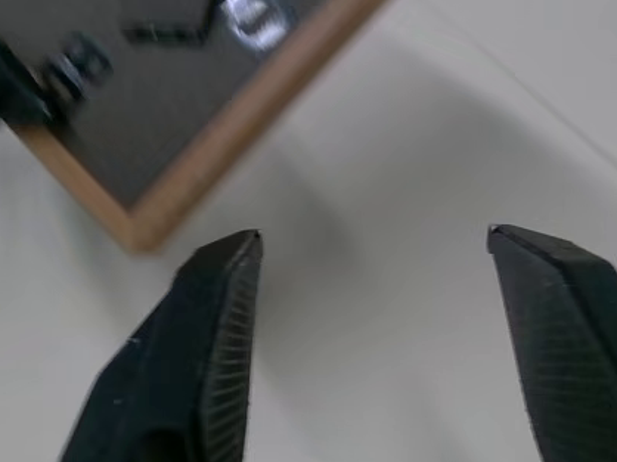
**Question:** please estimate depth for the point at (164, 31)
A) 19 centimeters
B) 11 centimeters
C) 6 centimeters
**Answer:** A) 19 centimeters

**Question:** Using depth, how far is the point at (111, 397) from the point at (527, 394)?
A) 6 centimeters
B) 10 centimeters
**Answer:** A) 6 centimeters

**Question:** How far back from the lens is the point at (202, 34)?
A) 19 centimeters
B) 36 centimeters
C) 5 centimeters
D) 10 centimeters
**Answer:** A) 19 centimeters

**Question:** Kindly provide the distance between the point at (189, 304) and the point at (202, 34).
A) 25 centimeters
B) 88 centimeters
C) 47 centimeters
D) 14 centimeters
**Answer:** D) 14 centimeters

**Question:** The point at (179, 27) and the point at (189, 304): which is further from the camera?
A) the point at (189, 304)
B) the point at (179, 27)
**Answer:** B) the point at (179, 27)

